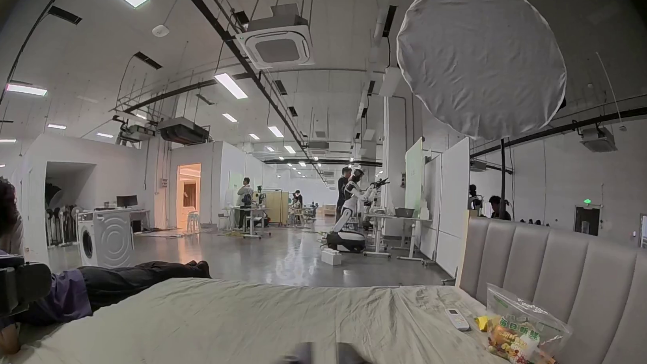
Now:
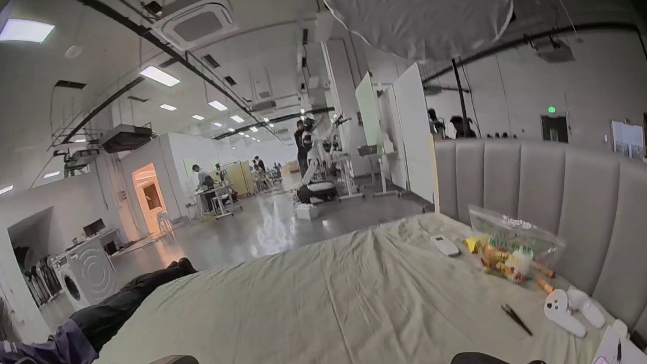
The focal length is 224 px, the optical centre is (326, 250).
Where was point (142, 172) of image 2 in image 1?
[188, 168]
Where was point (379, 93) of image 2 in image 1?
[427, 159]
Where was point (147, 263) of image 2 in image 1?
[165, 254]
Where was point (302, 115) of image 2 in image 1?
[350, 163]
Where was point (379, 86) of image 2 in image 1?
[429, 153]
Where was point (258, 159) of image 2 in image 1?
[298, 194]
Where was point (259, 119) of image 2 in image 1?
[310, 156]
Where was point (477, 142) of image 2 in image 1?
[509, 225]
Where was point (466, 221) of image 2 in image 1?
[482, 299]
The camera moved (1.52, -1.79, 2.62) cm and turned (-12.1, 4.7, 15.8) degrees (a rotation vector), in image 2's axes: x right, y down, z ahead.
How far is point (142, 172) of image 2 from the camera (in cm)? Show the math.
Same point in image 1: (188, 168)
Lens distortion: too large to triangulate
Estimated depth ≈ 529.3 cm
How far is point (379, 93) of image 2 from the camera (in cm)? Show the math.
Same point in image 1: (427, 159)
Lens distortion: too large to triangulate
Estimated depth ≈ 342.5 cm
